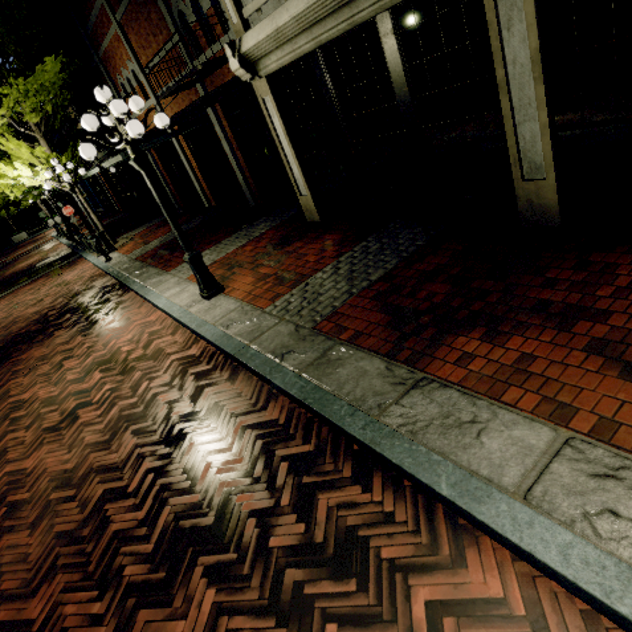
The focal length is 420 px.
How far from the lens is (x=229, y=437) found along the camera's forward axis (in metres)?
4.41

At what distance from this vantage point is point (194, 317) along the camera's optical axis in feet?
23.6

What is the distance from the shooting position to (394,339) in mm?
4585

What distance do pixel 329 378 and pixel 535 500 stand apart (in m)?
2.18

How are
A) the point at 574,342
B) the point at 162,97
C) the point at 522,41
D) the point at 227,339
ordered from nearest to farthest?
1. the point at 574,342
2. the point at 522,41
3. the point at 227,339
4. the point at 162,97

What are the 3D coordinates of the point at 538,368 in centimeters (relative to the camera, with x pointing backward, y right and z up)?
(-352, 181, -43)

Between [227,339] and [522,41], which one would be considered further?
[227,339]

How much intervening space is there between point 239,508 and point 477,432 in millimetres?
2032

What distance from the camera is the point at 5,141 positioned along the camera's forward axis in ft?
46.6

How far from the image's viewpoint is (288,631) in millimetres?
2659

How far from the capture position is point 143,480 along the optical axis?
14.3ft

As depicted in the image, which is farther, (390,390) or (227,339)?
(227,339)

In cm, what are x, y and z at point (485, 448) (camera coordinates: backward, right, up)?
(-306, 120, -93)

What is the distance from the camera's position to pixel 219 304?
7.31 metres

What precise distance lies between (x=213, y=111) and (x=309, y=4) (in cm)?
710

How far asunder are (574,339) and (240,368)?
146 inches

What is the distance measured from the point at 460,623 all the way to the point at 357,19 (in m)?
6.51

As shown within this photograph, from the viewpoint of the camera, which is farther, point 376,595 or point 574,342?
point 574,342

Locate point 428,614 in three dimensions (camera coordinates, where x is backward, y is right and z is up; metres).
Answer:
(-2.47, 0.64, -1.69)

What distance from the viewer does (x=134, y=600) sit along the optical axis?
322 centimetres

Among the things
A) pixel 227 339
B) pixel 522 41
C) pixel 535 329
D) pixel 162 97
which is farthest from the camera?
pixel 162 97

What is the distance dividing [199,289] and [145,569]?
5.11 metres

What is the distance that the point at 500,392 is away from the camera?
136 inches
